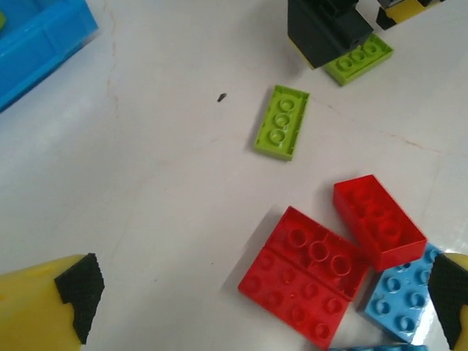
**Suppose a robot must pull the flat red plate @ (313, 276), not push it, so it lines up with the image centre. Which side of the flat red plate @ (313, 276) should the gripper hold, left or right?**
Left.

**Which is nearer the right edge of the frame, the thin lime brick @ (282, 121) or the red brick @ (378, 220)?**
The red brick.

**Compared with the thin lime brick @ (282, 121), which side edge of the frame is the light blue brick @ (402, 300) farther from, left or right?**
Left.

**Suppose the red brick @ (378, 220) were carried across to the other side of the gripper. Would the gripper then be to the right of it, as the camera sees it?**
Yes.

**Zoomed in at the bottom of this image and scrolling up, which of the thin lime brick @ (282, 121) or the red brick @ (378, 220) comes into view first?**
The red brick.

